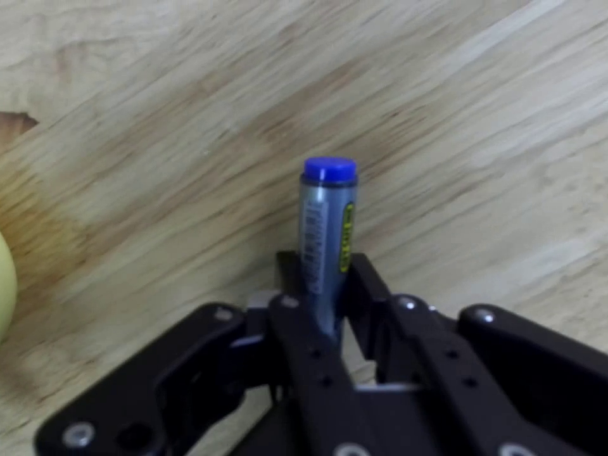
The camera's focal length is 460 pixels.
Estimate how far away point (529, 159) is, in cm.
17.6
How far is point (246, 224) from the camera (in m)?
0.178
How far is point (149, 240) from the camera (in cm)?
17.8
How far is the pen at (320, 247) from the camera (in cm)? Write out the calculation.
Real span ≈ 1.7 cm
Edge pixels: (299, 247), (350, 248)
Apparent span = √((350 - 299)² + (248 - 247)²) = 51 px
Distance = focal length · real span / apparent span = 460 · 1.7 / 51 = 15.3 cm
